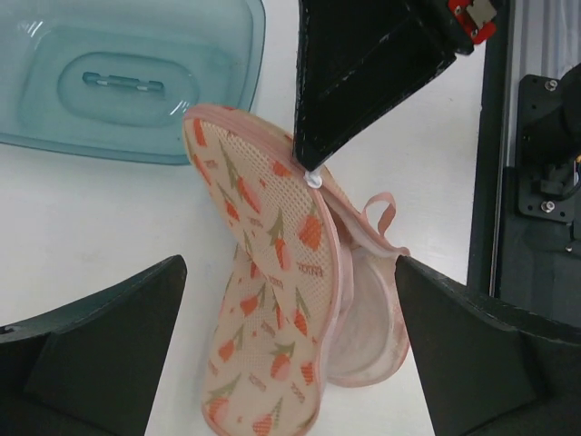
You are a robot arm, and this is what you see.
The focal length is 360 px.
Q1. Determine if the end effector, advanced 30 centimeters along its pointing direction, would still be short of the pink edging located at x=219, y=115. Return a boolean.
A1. False

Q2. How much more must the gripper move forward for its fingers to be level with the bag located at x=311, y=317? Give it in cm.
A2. 2.1 centimeters

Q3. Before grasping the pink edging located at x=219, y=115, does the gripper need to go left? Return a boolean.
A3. True

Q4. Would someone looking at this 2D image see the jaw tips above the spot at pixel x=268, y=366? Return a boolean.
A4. True

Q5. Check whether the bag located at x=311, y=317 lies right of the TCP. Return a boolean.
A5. True

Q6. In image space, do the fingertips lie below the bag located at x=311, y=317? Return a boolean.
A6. False

